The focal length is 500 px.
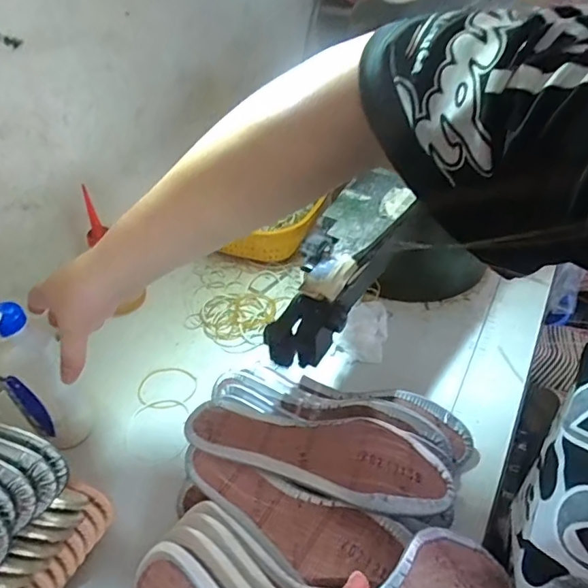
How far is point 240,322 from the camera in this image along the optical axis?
25.06 inches

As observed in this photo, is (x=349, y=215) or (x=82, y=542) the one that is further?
(x=349, y=215)

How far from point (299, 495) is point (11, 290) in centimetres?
37.6

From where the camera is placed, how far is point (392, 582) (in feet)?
0.910

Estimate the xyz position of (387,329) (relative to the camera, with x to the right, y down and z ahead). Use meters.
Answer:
(0.117, 0.044, 0.621)

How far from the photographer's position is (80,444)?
1.685 feet

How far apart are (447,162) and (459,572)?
24.3 cm

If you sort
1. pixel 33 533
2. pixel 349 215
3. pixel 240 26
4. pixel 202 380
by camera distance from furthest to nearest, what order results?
pixel 240 26
pixel 202 380
pixel 349 215
pixel 33 533

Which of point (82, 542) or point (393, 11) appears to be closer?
point (82, 542)

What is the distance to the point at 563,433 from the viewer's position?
0.248m

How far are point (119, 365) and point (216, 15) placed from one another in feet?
1.695

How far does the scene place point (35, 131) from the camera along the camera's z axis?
1.711 feet

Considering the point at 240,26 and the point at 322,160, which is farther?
the point at 240,26

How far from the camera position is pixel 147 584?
40.4 cm

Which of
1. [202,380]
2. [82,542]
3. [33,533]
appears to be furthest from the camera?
[202,380]

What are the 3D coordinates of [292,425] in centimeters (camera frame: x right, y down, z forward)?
(-0.2, 11.8, 44.7)

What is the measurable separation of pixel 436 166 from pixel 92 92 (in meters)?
0.453

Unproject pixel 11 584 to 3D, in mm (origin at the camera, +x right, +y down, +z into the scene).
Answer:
(-184, 190, 324)

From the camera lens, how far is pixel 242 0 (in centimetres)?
74.3

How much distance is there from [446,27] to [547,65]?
6.2cm

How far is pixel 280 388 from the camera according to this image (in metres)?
0.526

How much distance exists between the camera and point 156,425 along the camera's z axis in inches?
21.14

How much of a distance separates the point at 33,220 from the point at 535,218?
0.507m
